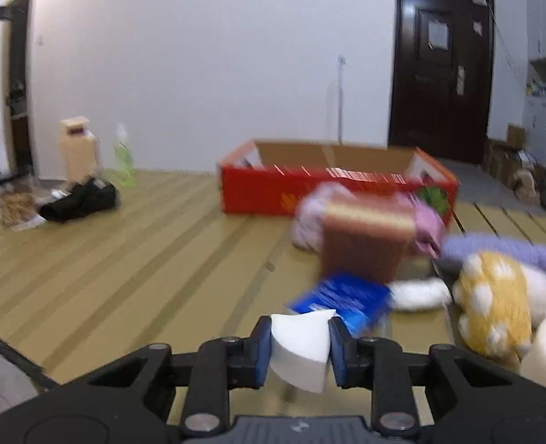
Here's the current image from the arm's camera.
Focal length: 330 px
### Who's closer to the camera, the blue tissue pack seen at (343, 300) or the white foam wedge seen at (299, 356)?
white foam wedge

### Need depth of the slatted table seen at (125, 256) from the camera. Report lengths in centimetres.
36.0

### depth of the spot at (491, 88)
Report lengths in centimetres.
296.3

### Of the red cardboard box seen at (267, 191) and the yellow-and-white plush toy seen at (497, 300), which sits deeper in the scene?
red cardboard box

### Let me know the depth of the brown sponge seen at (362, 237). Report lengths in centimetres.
23.9

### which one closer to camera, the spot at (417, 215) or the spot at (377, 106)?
spot at (417, 215)

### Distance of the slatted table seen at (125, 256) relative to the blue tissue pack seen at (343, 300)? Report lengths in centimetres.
25.4

